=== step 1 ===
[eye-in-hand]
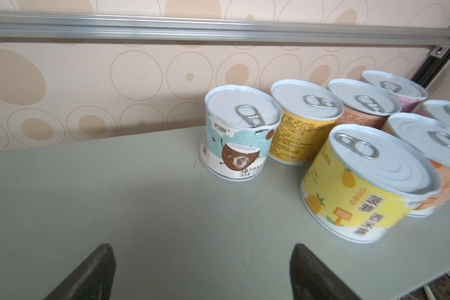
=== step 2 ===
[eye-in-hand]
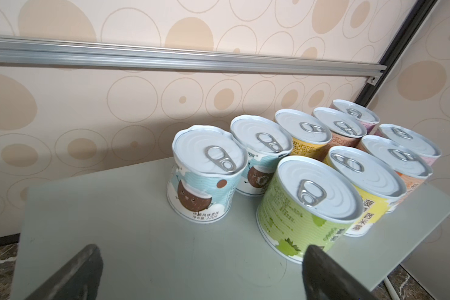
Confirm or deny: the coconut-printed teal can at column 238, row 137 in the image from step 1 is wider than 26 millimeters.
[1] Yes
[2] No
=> [1] Yes
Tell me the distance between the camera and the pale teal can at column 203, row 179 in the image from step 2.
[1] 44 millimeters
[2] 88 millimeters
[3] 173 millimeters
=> [3] 173 millimeters
